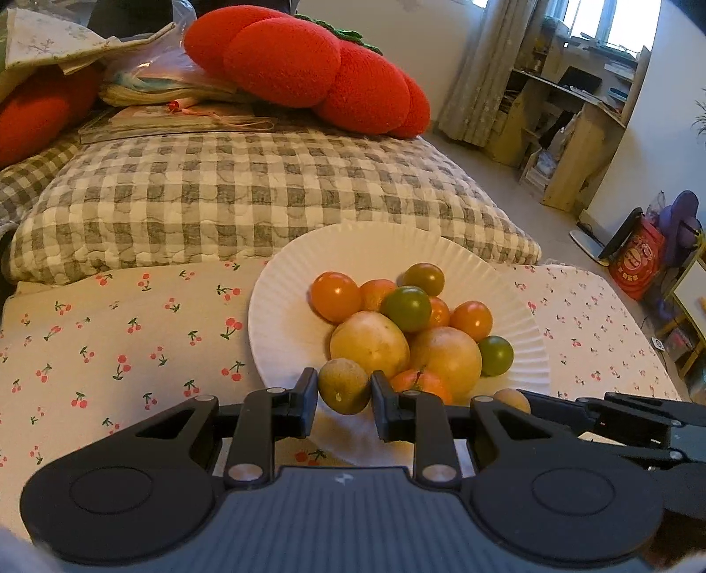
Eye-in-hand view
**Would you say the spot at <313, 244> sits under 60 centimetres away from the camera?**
yes

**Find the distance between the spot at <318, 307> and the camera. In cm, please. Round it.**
21 centimetres

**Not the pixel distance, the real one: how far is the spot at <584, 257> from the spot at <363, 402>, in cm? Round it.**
165 centimetres

